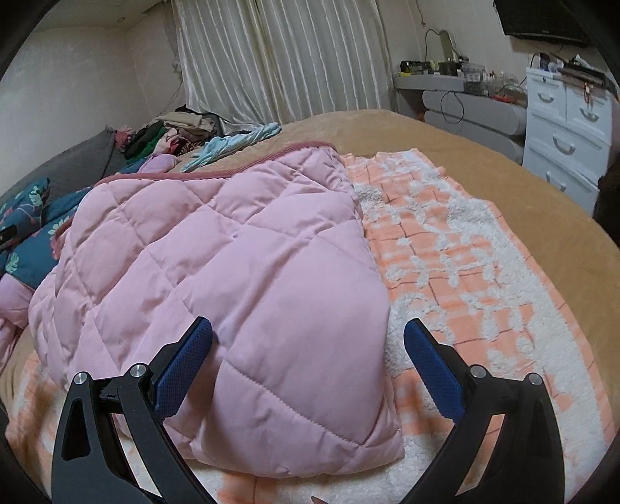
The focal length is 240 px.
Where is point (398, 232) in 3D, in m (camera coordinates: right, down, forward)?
(0.108, -0.027, 0.271)

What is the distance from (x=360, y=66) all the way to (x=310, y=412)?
9.005ft

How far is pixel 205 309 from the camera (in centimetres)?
11.9

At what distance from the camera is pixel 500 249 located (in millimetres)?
207

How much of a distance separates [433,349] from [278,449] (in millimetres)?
84

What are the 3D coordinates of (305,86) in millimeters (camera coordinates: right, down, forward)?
(-32, -1742, 2028)

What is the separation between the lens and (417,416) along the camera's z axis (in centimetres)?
11.5

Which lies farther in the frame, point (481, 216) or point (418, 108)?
point (418, 108)

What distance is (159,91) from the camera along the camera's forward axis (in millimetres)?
1911

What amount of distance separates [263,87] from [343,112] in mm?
1310

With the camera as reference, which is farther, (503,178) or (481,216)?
(503,178)

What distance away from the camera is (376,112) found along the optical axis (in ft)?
3.755

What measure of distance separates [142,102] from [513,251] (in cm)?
339.8

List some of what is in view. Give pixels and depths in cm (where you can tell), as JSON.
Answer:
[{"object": "pale pink quilted cloth jacket", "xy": [232, 271]}, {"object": "orange-checked fleecy blanket", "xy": [484, 271], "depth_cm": 19.3}]

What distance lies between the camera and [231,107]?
2121 millimetres

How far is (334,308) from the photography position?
118mm

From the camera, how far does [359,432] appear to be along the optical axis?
0.090 metres
